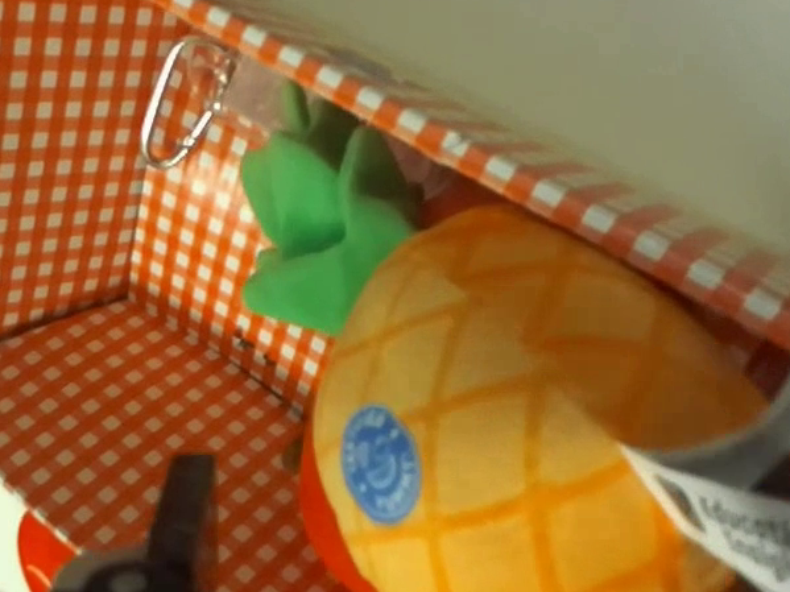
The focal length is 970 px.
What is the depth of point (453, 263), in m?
0.184
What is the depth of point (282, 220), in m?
0.247
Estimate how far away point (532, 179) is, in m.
0.185
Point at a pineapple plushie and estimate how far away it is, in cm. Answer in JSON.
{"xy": [532, 452], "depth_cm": 15.8}
